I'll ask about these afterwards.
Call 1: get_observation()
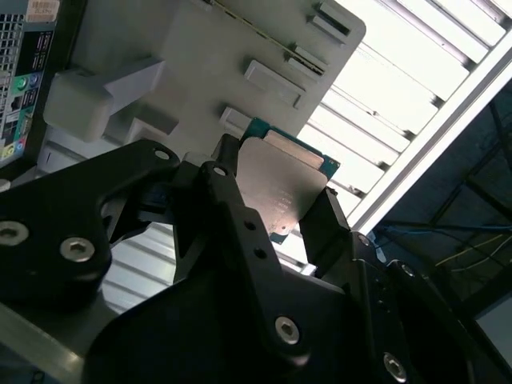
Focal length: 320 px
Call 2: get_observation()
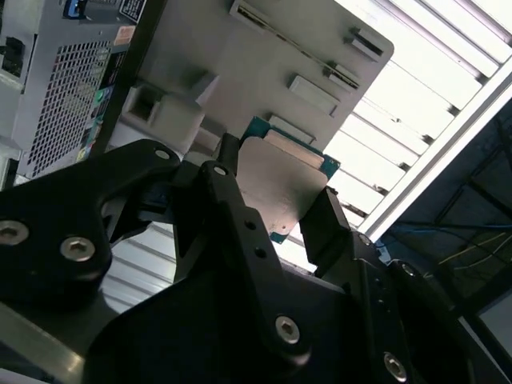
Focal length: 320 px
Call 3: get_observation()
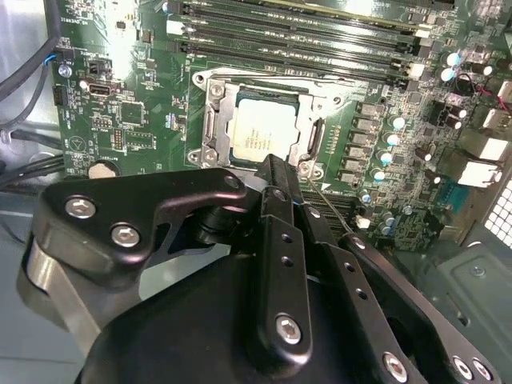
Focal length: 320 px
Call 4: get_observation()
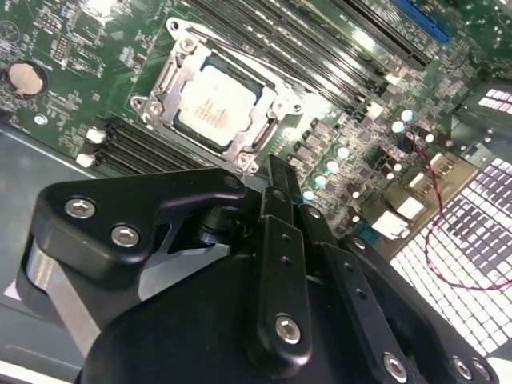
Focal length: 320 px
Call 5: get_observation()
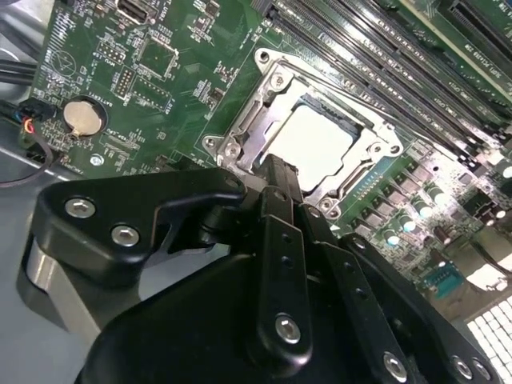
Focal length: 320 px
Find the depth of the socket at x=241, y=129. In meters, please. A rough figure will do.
around 0.18 metres
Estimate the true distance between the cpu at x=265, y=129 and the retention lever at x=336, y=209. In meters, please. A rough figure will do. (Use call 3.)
around 0.09 metres
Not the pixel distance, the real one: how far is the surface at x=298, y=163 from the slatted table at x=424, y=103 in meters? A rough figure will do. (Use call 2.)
around 0.28 metres
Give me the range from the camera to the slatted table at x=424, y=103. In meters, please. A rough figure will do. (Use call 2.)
around 0.35 metres
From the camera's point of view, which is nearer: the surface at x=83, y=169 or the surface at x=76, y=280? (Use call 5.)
the surface at x=76, y=280
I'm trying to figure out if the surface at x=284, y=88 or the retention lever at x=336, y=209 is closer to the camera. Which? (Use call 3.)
the surface at x=284, y=88
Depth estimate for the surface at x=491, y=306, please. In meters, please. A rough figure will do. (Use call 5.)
around 0.21 metres
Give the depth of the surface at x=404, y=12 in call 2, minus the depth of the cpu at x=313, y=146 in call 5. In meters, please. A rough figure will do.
0.12 metres
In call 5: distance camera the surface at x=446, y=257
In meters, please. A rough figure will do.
around 0.23 metres
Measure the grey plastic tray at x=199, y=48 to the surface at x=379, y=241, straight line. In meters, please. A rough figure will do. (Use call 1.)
around 1.25 metres
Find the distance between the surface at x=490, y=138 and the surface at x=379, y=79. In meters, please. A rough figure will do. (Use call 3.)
around 0.08 metres
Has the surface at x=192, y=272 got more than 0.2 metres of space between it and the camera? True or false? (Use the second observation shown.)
false
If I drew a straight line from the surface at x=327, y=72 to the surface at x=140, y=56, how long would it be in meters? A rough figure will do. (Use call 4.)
around 0.12 metres
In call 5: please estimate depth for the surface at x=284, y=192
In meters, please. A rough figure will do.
around 0.13 metres
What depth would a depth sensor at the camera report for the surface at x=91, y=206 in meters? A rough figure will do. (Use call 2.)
around 0.07 metres
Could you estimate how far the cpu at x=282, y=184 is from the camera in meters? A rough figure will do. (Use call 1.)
around 0.14 metres
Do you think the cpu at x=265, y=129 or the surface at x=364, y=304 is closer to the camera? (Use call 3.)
the surface at x=364, y=304
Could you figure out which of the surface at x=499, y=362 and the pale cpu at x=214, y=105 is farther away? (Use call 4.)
the pale cpu at x=214, y=105
